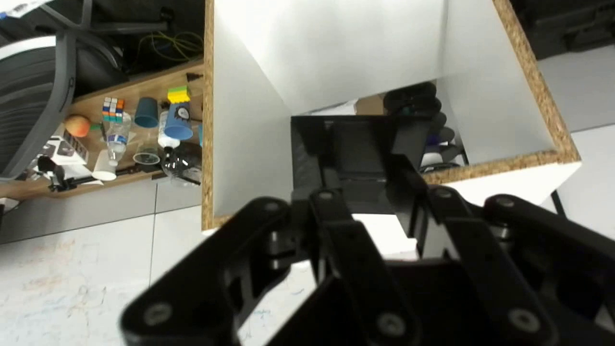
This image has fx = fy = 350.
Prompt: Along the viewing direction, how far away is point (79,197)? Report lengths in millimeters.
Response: Roughly 2081 mm.

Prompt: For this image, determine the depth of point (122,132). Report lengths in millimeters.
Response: Roughly 1338 mm.

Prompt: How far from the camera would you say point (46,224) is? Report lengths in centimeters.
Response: Roughly 205.4 cm.

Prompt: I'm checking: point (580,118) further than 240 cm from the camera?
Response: No.

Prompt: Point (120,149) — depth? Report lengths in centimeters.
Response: Roughly 138.2 cm.

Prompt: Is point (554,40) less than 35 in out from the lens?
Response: No.

